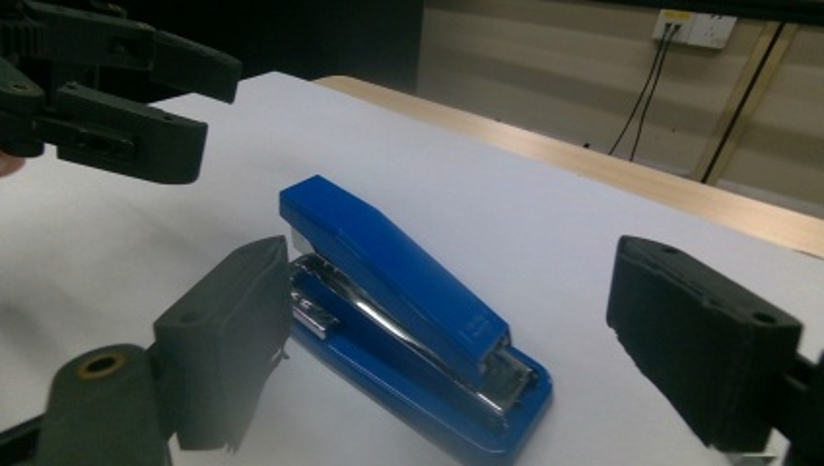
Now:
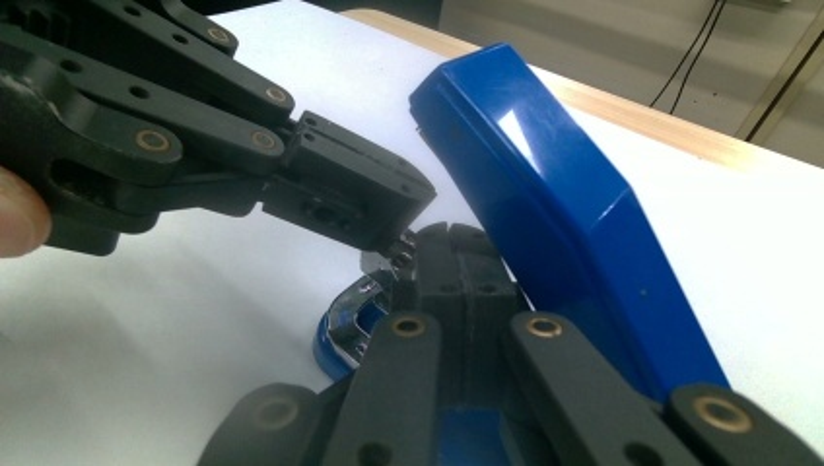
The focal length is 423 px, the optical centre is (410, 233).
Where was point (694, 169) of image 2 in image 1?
[576, 183]
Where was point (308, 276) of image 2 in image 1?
hidden
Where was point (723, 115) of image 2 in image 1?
[684, 148]
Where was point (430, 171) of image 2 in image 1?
[367, 195]
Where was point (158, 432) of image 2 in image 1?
hidden
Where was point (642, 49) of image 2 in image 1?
[602, 94]
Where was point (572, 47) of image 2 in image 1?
[540, 96]
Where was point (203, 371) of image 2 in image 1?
hidden
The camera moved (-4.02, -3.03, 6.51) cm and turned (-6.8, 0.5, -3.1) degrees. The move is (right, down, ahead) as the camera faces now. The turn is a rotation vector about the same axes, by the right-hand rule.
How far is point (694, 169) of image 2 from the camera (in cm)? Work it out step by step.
In image 1: (576, 183)
Lens distortion: small
With the camera's turn undone = (576, 183) rotated by (6.8, -0.5, 3.1) degrees = (579, 141)
Parallax in x = 579 - 694 = -115 px
Pixels from centre = 579 - 410 = 169 px
Depth = (focal length * move right - pixels from centre * move ahead) / parallax = (423 * (-4.02) - 169 * 6.51) / (-115) = (-1700.46 - 1100.19) / (-115) = -2800.65 / (-115) = 24.4 cm
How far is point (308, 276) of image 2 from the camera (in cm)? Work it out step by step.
In image 1: hidden, so can't triangulate
Depth by eye ≈ 16.5 cm
